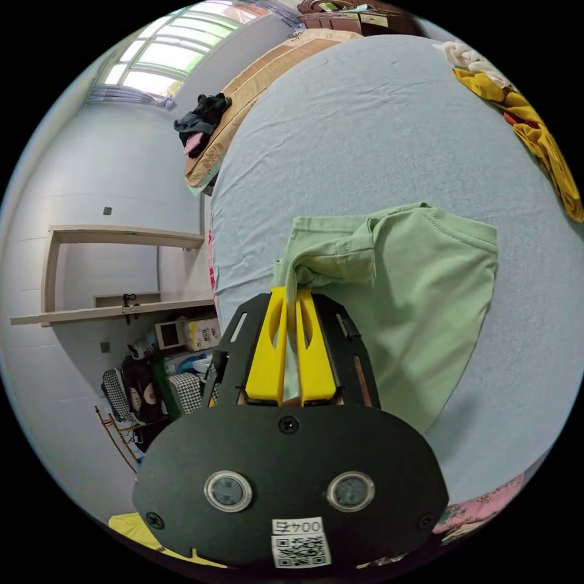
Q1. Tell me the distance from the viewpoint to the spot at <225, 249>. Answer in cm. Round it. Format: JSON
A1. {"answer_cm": 41}

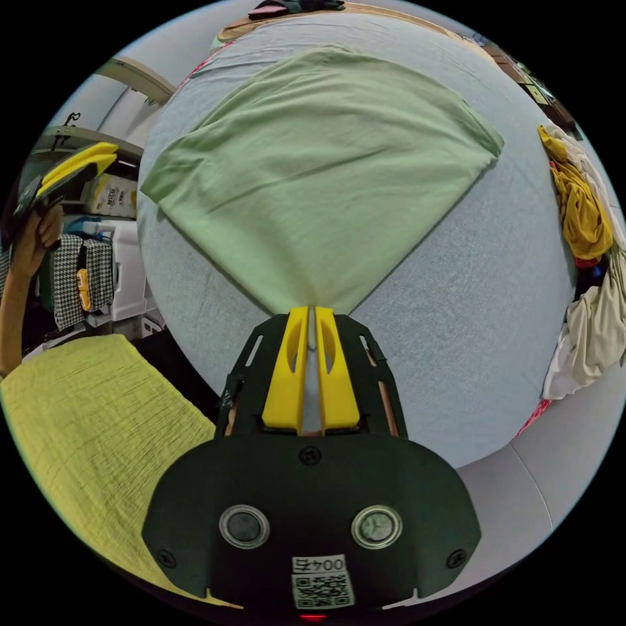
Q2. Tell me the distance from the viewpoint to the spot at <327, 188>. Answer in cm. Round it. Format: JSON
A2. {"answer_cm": 16}

